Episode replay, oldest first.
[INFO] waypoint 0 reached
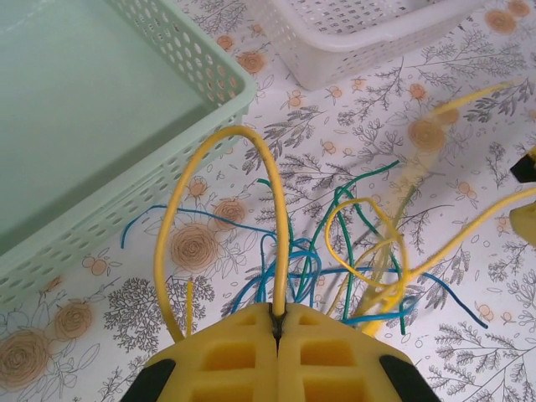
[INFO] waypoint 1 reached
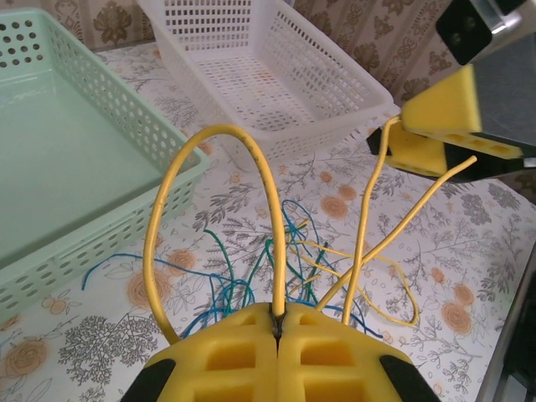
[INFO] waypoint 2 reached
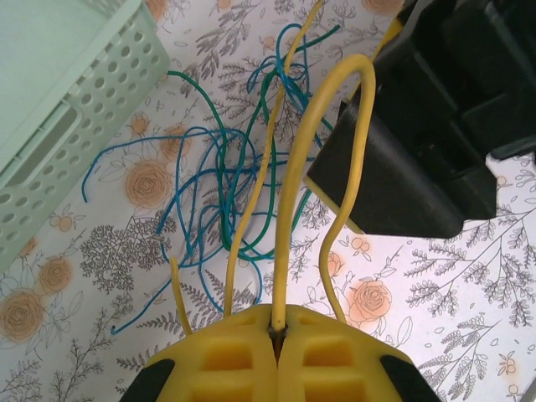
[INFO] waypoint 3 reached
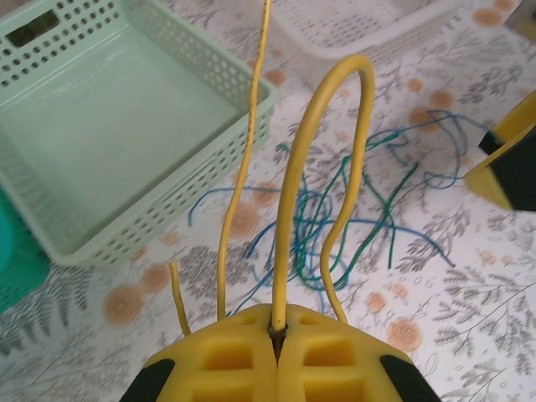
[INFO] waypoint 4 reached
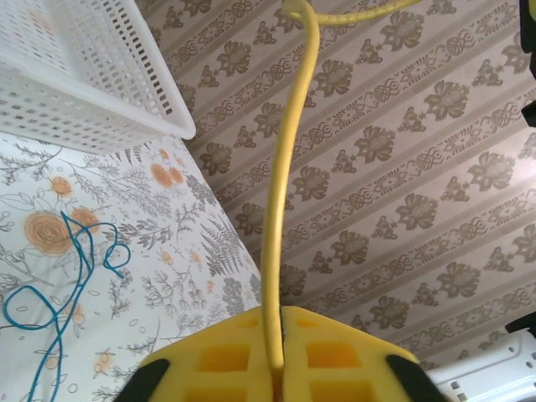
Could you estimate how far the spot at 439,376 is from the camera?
31.6 cm
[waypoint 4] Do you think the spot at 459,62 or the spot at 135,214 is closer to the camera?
the spot at 135,214
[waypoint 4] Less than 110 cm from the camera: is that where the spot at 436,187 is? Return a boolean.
true
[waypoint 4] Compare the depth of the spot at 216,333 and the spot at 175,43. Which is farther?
the spot at 175,43
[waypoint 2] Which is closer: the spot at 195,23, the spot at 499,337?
the spot at 499,337
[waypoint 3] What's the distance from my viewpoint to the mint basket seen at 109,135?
41.3 cm
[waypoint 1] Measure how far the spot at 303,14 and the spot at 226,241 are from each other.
66.7 cm
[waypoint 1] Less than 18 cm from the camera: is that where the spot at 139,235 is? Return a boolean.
false
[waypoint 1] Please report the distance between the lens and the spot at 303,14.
79.4 cm
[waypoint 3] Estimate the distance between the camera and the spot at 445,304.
31.3 cm
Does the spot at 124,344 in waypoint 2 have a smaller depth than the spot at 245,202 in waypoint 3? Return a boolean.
true
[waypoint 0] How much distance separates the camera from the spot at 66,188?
28.4 cm
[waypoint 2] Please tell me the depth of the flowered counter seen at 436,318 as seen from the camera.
23.1 cm
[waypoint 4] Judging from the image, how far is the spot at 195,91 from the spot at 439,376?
60.5 cm
